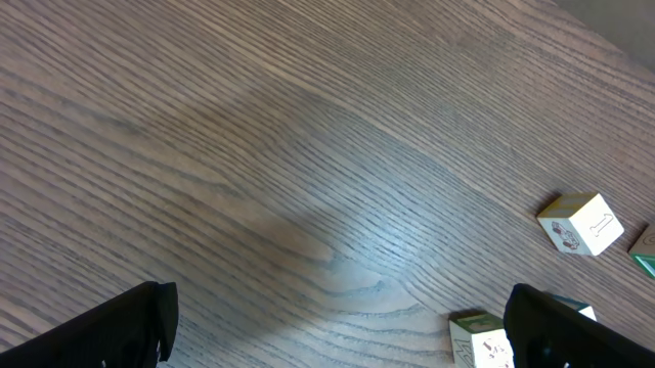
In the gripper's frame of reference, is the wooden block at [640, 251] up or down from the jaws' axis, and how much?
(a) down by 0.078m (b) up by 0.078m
a
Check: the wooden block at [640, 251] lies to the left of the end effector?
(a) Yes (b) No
b
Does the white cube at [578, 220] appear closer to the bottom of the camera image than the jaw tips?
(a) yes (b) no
b
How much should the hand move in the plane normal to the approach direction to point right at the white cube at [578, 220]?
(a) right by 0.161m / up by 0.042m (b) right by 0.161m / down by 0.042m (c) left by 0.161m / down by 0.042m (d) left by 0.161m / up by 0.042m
b
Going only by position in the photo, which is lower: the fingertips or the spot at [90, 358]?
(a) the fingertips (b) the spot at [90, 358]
b
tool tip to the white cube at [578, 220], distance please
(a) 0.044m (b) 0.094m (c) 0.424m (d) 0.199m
d
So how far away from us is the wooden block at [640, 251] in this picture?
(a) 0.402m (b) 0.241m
b
